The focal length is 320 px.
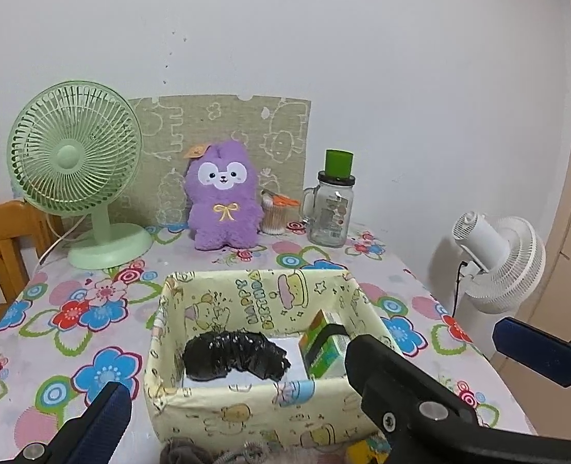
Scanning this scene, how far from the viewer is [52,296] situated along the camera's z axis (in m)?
0.397

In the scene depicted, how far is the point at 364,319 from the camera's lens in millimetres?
283

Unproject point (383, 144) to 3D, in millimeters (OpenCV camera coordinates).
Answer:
(238, -220, 729)

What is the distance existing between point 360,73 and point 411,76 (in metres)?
0.141

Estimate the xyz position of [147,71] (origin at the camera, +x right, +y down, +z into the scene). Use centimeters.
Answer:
(-26.2, -34.1, 54.3)

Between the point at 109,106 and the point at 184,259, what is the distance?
0.292 metres

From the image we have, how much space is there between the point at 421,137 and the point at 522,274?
420mm

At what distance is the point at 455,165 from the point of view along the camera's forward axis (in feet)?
2.612

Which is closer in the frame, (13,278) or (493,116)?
(13,278)

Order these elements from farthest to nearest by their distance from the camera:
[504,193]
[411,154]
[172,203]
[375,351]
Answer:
[504,193], [411,154], [172,203], [375,351]

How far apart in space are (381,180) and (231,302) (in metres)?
0.571

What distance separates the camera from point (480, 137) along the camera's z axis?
2.562 ft

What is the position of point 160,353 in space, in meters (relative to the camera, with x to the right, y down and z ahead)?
(-0.094, 0.089, 0.211)

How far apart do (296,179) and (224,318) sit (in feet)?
1.484

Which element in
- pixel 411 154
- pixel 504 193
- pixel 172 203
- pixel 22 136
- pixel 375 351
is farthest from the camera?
pixel 504 193

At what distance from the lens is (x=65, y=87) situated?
13.23 inches

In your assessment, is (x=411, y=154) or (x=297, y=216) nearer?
(x=297, y=216)

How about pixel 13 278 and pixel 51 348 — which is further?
pixel 13 278

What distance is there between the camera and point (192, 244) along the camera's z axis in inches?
23.30

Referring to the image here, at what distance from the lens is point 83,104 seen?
358mm

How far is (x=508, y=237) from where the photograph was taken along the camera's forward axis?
0.718 metres

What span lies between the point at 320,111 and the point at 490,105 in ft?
1.797

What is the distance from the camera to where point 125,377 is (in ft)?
0.931
